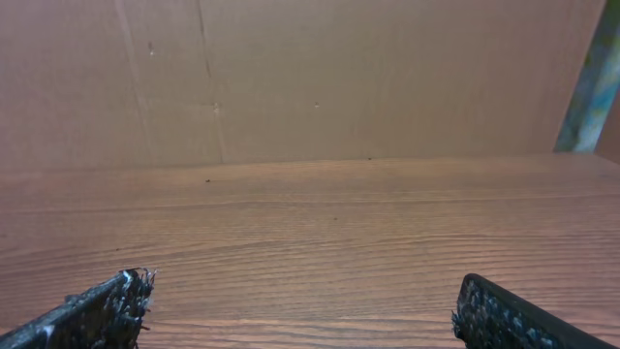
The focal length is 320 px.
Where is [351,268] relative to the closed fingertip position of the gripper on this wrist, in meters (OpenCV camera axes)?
(0.050, 0.073, 0.262)

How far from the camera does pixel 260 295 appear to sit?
1.076 feet

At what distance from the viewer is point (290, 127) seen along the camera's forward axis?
613mm

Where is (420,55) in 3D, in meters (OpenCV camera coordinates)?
(0.201, -0.208, 0.555)

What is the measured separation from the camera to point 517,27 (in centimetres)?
53.2

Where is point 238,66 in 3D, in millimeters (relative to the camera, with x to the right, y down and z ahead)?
(-124, -192, 567)

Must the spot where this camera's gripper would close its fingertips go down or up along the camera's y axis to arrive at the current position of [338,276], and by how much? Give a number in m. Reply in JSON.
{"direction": "down", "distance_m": 0.079}

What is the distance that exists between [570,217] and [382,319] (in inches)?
12.63

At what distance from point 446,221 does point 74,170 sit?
0.718 m

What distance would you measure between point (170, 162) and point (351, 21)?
0.441 meters

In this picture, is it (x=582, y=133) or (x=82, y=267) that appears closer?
(x=82, y=267)

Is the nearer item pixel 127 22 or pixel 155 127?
pixel 127 22

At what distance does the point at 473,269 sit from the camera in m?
0.346

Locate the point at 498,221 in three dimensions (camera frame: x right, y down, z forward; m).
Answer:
(0.258, 0.066, 0.422)

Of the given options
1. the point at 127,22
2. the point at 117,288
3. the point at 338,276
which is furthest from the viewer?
the point at 127,22

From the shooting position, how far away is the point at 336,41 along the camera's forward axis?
21.53 inches

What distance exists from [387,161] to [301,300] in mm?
373

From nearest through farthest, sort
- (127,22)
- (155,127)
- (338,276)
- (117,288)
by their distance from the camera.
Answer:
(117,288)
(338,276)
(127,22)
(155,127)

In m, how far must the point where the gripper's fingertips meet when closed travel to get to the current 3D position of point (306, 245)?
0.307

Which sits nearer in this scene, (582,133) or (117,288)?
(117,288)

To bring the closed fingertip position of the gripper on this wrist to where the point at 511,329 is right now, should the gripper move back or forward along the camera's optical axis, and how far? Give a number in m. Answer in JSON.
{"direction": "back", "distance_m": 0.024}

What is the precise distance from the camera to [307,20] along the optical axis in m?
0.534

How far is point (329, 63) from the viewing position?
563 mm

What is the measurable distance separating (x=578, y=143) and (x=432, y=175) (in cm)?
33.8

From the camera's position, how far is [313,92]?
1.918 ft

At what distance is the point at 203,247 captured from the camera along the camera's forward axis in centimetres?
40.2

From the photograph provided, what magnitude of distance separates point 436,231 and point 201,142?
45.9 cm
